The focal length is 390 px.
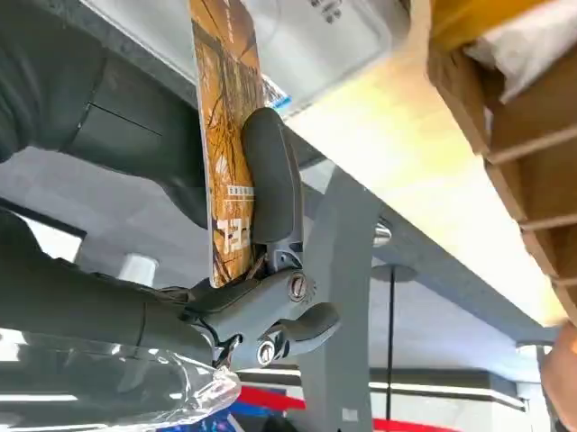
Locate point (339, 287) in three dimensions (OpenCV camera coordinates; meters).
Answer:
(0.153, 0.220, 1.205)

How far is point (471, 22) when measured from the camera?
0.10 metres

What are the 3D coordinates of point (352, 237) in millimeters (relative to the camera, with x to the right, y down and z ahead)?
(210, 71, 1326)

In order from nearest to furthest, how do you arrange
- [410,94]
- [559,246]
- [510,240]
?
[559,246], [410,94], [510,240]

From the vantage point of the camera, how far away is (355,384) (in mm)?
1096

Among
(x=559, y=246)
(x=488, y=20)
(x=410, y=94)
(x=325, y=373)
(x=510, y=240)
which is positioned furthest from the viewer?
(x=325, y=373)

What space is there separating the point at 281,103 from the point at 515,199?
98 mm

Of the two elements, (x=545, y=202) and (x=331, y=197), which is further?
(x=331, y=197)

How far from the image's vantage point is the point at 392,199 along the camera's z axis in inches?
11.06

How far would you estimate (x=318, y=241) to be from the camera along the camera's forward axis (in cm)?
130.2

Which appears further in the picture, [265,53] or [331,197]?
[331,197]

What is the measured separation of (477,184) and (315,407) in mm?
938

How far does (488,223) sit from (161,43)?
25.9 cm

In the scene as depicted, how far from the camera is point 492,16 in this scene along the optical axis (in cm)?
9.7

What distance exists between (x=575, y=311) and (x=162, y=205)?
73.15 inches

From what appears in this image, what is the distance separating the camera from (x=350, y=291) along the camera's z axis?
1.24 metres

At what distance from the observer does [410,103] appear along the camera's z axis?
0.654ft

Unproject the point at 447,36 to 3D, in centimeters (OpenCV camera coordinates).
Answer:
(4.1, -4.7, 10.5)

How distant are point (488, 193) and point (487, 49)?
17.9 centimetres

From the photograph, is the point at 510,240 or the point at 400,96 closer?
the point at 400,96

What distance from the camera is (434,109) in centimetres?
20.1

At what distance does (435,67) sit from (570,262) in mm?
79

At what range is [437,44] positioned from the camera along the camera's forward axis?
106 mm
